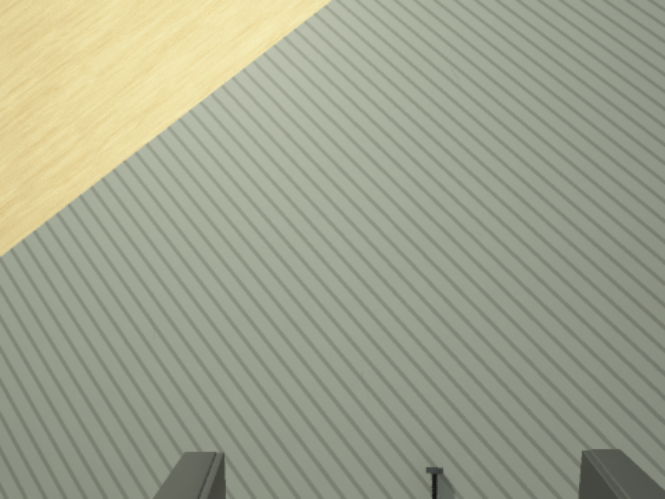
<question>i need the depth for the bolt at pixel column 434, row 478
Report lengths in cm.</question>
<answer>33.8 cm</answer>
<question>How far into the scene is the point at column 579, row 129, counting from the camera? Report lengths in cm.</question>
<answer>40.1 cm</answer>
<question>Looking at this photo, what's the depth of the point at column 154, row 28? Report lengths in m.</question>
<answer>1.522 m</answer>
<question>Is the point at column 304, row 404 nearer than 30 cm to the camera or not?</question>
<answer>No</answer>
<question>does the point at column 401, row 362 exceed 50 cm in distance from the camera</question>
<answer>No</answer>
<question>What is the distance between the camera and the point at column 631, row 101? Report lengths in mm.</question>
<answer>402 mm</answer>
